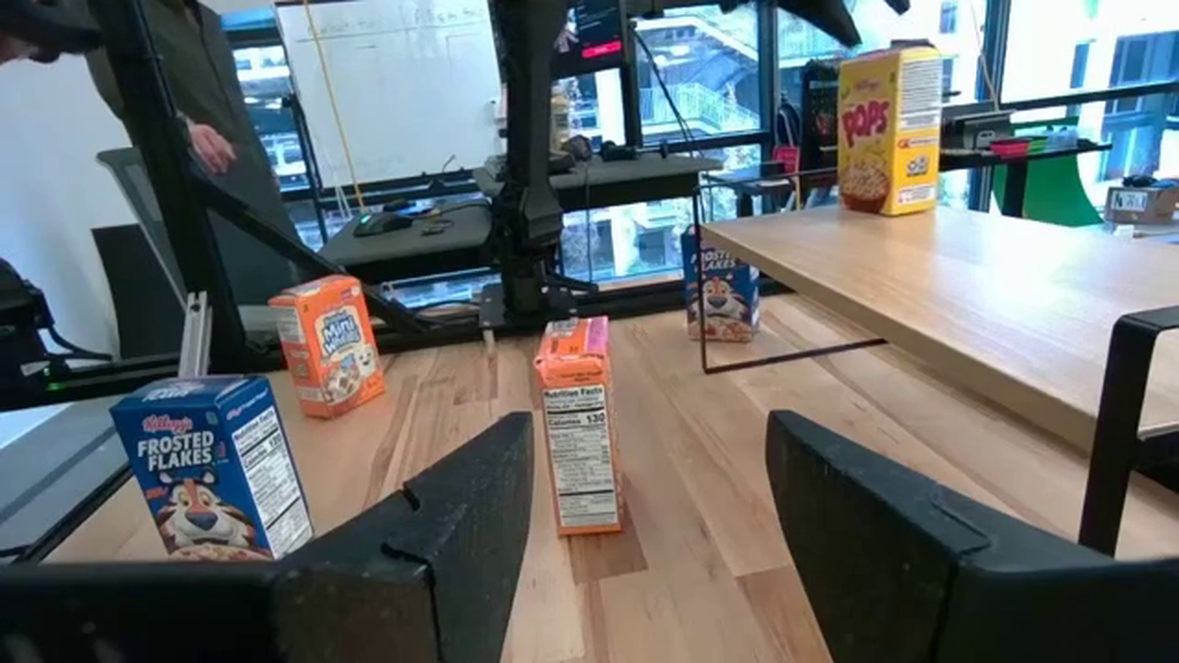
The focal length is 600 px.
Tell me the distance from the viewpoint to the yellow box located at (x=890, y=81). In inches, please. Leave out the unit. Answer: 17.7
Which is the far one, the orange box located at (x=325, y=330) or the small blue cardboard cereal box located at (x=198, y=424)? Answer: orange box
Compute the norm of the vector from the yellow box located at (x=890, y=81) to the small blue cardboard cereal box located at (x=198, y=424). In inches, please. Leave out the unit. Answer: 20.5
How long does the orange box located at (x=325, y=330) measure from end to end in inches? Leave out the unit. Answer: 5.0
